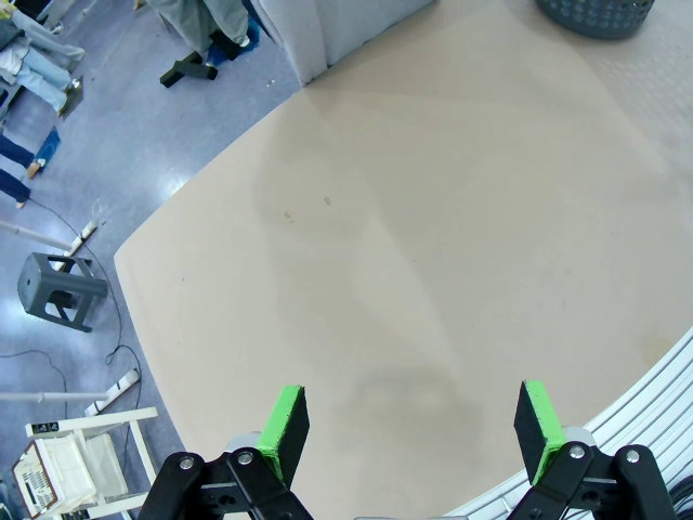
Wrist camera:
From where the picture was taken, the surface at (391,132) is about 487 mm away.
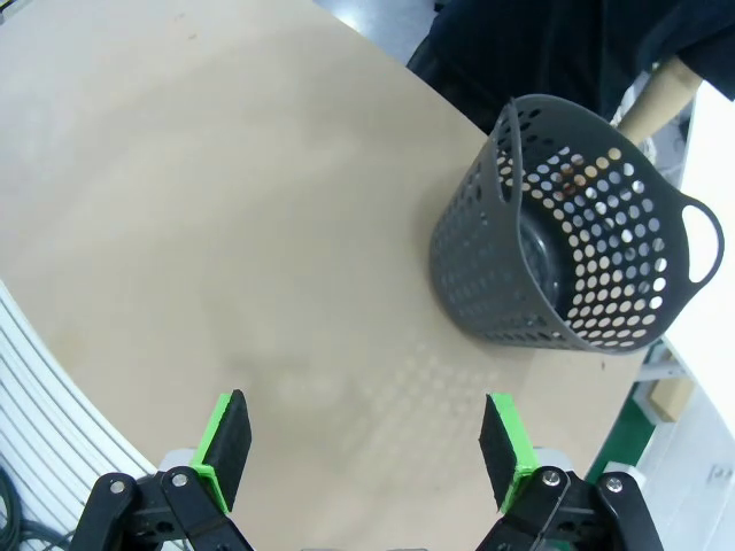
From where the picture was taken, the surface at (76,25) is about 437 mm away.
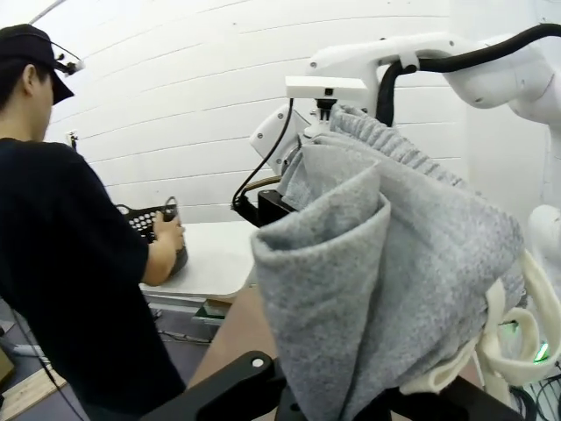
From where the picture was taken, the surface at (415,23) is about 1328 mm away.
